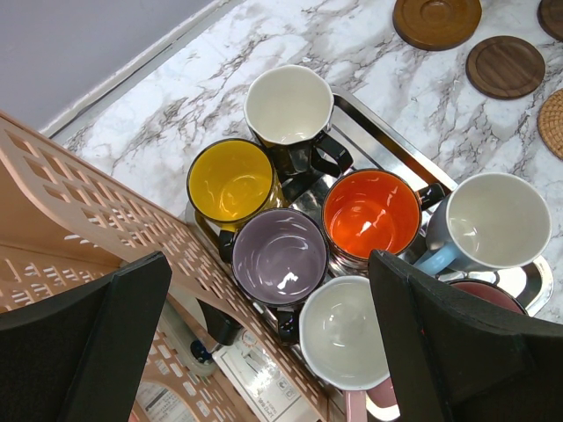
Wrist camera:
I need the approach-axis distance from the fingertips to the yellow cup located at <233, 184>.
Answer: The axial distance from the jaws to the yellow cup located at <233, 184> is 21.3 cm.
